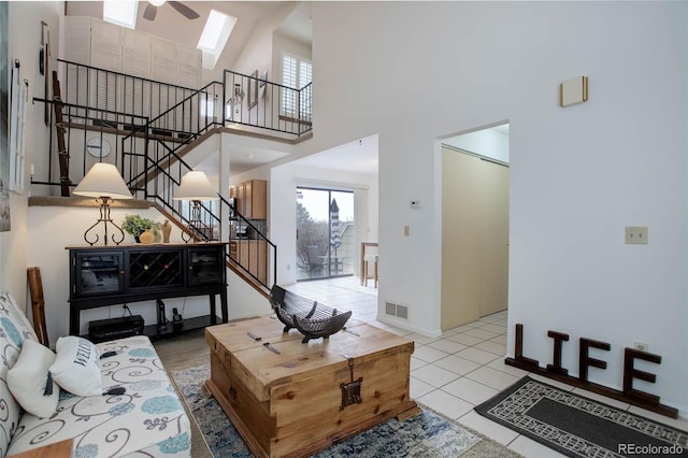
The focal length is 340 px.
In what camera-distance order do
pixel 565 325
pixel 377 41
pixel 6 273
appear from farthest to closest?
1. pixel 377 41
2. pixel 565 325
3. pixel 6 273

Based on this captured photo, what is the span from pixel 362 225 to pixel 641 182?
20.9 ft

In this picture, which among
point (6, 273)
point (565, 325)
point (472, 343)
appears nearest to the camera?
point (6, 273)

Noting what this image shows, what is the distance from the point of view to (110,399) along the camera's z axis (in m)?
1.62

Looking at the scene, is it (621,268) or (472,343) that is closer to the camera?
(621,268)

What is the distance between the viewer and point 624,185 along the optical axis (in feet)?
8.14

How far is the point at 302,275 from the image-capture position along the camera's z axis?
8086 millimetres

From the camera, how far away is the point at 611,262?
2.54 meters

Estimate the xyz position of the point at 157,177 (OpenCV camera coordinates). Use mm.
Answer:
(-3006, -823, 5418)

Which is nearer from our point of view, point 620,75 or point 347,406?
point 347,406

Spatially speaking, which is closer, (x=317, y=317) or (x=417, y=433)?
(x=417, y=433)

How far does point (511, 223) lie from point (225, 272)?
312 centimetres

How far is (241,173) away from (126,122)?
8.62 feet

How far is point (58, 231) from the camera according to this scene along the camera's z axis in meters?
3.41

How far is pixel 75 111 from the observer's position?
586 centimetres

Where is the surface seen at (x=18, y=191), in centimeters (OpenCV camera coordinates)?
(-255, -29, 263)

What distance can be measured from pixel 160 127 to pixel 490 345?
271 inches

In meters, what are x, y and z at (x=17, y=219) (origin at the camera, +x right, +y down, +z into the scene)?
(-2.65, -0.07, 2.73)

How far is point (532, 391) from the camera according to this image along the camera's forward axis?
2562 millimetres

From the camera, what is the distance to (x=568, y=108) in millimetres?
2760

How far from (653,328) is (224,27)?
33.4 feet

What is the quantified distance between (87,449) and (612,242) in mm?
3329

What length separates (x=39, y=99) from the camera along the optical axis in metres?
3.63
